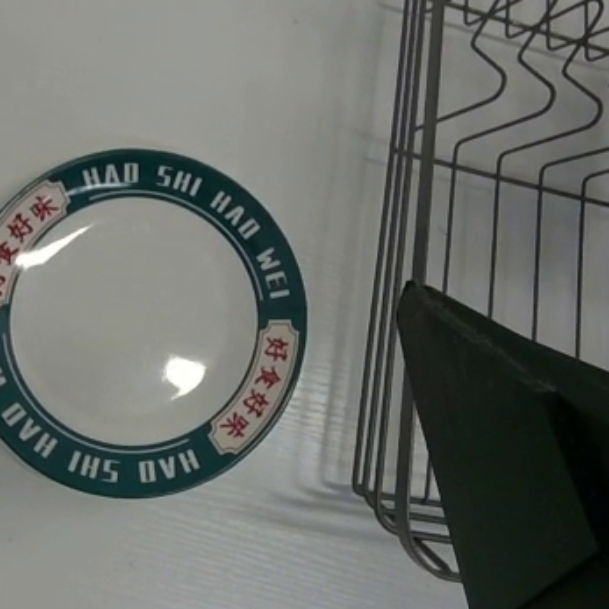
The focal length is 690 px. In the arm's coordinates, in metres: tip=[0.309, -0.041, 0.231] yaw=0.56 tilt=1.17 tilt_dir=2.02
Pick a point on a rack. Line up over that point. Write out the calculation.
Rack: pixel (537, 2)
Spot straight below the gripper: (103, 370)
Offset right in the image ≈ 0.293 m
Offset up in the image ≈ 0.254 m
Image right, in the arm's axes = (cos(yaw), sin(yaw)) = (cos(0.56), sin(0.56)) = (0.847, 0.531)
Image up, in the arm's axes = (-sin(yaw), cos(yaw)) = (-0.531, 0.847)
Move = offset right × image right + offset up × image up = 0.293 × (0.847, 0.531) + 0.254 × (-0.531, 0.847) = (0.113, 0.371) m
New position = tip + move = (0.309, -0.041) + (0.113, 0.371) = (0.422, 0.330) m
Length of the move = √(0.113² + 0.371²) = 0.388 m
Already lined up (within 0.02 m)? 0.388 ≥ 0.02, so no
